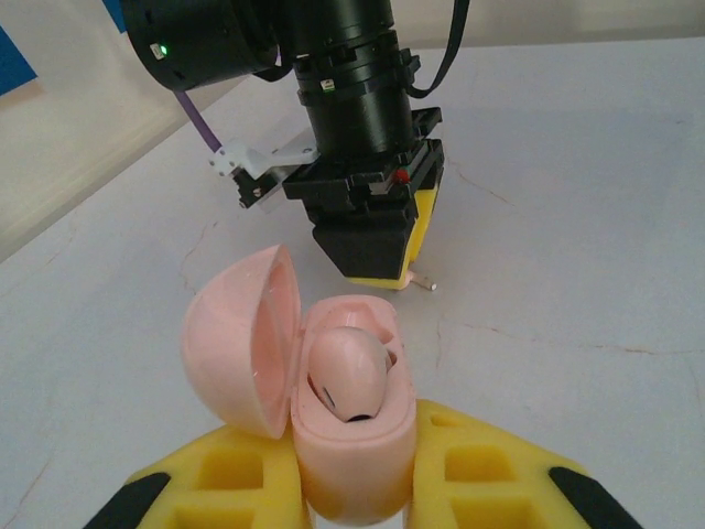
what is distance of pixel (397, 463) to the camera
Answer in a sentence. Pixel (397, 463) sits 6.4cm from the camera.
what is distance of the charging case at (354, 447) to the camera
Answer in a sentence. The charging case at (354, 447) sits 6.1cm from the camera.
what is distance of pixel (98, 487) to the camera
Answer in a sentence. Pixel (98, 487) sits 25.5cm from the camera.
what is distance of pixel (323, 140) to the camera
Answer in a sentence. Pixel (323, 140) sits 23.8cm from the camera.
what is distance of pixel (180, 380) to the camera
Answer in a sentence. Pixel (180, 380) sits 29.7cm from the camera.
what is distance of pixel (280, 227) to the camera
Answer in a sentence. Pixel (280, 227) sits 39.7cm from the camera.
Depth estimate for pixel (20, 239), please. Answer in a sentence. Relative to the camera, pixel (20, 239) sits at a depth of 50.5cm.
